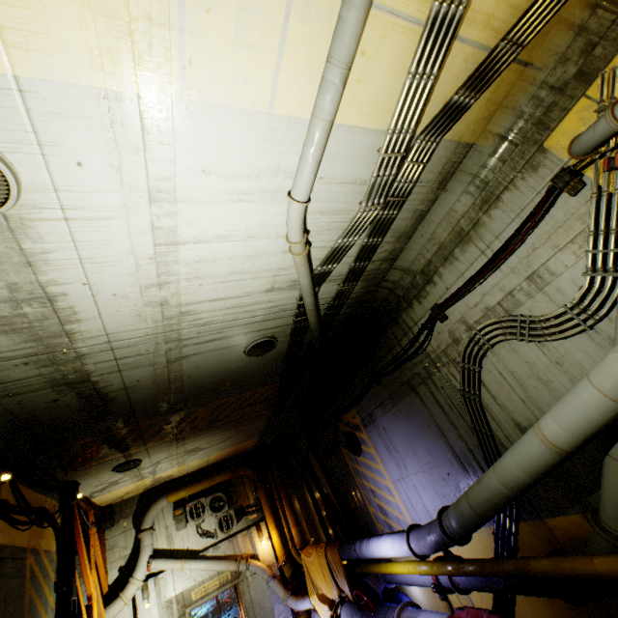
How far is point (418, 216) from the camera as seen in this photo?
586 centimetres

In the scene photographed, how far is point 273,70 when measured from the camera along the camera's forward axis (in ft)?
9.80

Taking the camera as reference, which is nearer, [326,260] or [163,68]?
[163,68]

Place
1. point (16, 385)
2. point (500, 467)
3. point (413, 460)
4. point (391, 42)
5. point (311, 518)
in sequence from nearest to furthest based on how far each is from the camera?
point (391, 42) < point (500, 467) < point (16, 385) < point (413, 460) < point (311, 518)

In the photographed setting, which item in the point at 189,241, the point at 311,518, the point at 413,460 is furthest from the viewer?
the point at 311,518

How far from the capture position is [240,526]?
45.3ft

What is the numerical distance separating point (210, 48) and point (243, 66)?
0.32 meters

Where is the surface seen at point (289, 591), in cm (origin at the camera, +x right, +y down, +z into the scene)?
(-77, 1095, 1198)

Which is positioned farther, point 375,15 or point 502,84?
point 502,84

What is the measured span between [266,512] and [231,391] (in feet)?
28.0

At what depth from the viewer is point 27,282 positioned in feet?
12.0

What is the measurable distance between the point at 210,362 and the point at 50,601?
6063 millimetres

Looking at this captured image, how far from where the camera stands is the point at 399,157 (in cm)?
433

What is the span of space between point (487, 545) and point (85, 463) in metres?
10.1

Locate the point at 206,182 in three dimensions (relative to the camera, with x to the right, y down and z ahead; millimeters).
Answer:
(-1199, -1470, 3604)

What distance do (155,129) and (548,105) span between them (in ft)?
17.0

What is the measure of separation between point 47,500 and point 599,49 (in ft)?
43.0

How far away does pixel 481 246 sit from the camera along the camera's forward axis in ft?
18.1

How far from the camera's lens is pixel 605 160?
3.39 m

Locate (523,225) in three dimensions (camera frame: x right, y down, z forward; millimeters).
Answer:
(3343, -1300, 4809)

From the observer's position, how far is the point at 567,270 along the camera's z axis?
4480 mm

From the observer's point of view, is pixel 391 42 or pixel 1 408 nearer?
pixel 391 42

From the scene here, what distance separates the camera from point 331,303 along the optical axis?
6930 millimetres
